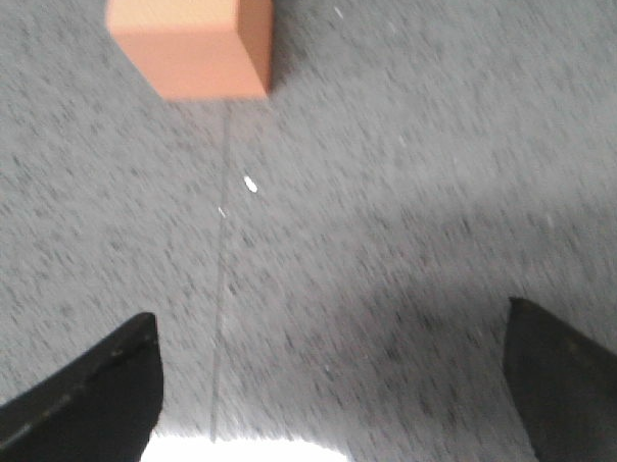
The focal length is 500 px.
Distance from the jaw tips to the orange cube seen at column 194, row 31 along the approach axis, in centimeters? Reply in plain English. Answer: The forward offset of the orange cube seen at column 194, row 31 from the gripper's fingertips along the approach axis is 14.3 cm.
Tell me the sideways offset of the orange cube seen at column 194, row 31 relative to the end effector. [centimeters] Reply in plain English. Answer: Compared with the fingertips, the orange cube seen at column 194, row 31 sits off to the side by 6.2 cm left.
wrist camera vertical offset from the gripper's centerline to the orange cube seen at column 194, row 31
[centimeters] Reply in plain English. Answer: On the wrist cam picture, the orange cube seen at column 194, row 31 is away from where the fingers aim, vertically, by 6.5 cm up.
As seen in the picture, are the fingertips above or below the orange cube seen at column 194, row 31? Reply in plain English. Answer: The fingertips appear below the orange cube seen at column 194, row 31 in the picture.
